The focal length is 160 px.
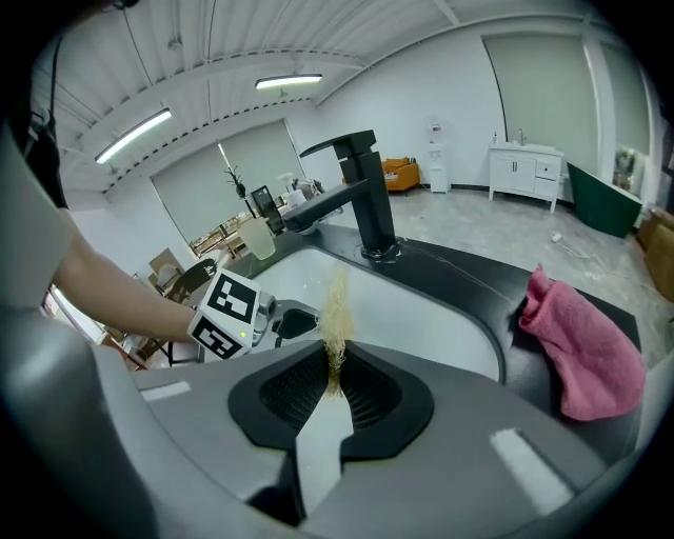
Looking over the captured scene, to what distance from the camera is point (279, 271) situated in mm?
378

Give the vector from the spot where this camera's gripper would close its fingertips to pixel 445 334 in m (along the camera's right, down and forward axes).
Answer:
(0.119, 0.020, 0.031)

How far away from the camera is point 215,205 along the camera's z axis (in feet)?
9.881

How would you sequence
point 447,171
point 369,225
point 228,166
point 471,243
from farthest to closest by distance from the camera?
point 228,166, point 447,171, point 471,243, point 369,225

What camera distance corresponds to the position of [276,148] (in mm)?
3373

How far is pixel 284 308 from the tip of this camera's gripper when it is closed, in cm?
14.6

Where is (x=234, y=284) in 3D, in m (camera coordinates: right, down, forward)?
(-0.124, 0.026, 0.170)

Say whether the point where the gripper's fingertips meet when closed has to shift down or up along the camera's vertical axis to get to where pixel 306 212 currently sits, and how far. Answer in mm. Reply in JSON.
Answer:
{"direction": "up", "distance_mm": 104}

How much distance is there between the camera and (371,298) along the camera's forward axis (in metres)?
0.218

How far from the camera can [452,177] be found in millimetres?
2270

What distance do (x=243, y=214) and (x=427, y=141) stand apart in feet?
13.524

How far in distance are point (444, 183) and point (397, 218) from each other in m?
1.245

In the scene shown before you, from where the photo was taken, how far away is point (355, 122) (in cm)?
294.2

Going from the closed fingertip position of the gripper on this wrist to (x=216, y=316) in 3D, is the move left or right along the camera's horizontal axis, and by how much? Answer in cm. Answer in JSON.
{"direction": "left", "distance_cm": 11.4}

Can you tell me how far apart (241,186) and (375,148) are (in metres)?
3.037

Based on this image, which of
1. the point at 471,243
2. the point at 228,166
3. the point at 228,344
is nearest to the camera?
the point at 228,344

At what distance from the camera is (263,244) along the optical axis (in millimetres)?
396

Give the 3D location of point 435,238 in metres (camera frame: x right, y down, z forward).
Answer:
(1.011, -0.257, 1.485)

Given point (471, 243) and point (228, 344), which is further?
point (471, 243)

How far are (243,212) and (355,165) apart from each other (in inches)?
161.91

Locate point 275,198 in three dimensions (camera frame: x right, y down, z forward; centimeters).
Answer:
(-159.3, -166.4, 376.5)

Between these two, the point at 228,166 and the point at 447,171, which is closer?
the point at 447,171

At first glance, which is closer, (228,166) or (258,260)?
(258,260)

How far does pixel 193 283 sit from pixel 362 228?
170.4cm

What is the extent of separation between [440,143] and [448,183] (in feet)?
2.292

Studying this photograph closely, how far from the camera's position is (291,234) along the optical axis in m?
0.505

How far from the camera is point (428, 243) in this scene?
0.239m
